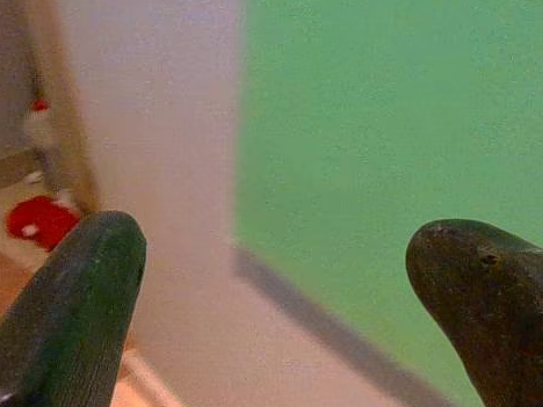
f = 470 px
**Question:** Less than 33 cm between the lens and the point at (169, 398)? Write 1 for yes and 0 for no.
**Answer:** 0

**Question:** The point at (268, 70) vs the point at (467, 125), which is nearer the lens?
**Answer:** the point at (467, 125)

**Question:** Distance of the point at (289, 56) from the lens?
**Answer:** 27.6 cm

